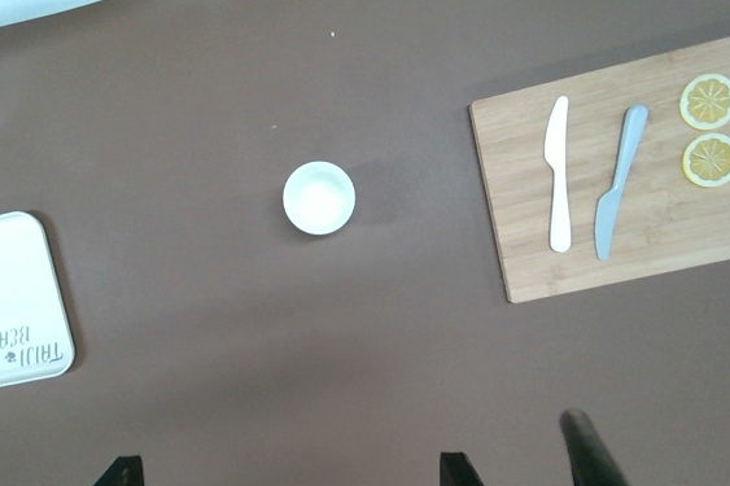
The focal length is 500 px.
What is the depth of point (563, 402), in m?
0.608
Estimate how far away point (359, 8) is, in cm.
58.2
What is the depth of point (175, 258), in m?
0.636
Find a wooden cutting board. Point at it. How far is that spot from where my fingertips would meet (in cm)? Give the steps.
Where the fingertips would meet: at (291, 460), depth ≈ 16.4 cm
Wooden cutting board: at (674, 224), depth ≈ 56.6 cm
Ahead = object depth - fingertip depth = 56.6 - 16.4 = 40.2 cm
Right of the fingertips ≈ 41.0 cm
Down from the fingertips ≈ -12.0 cm
Distance = √(ahead² + right² + down²) = √(40.2² + 41.0² + (-12.0)²) = 58.7 cm
